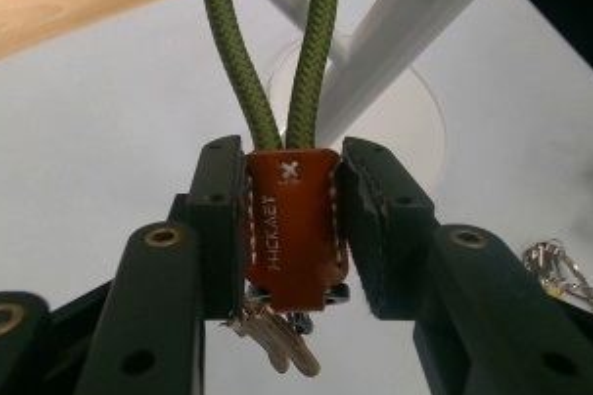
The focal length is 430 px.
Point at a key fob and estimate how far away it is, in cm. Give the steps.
Pixel: (294, 229)
Opposite edges: (292, 149), (299, 311)
Apparent size = √((299 − 292)² + (311 − 149)²) = 162 px
Actual size ≈ 3.8 cm
Distance from the camera = focal length × actual size / apparent size = 430 × 3.8 / 162 = 10.1 cm
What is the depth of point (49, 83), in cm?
30.3
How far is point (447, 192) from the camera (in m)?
0.373
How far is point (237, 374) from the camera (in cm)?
27.0
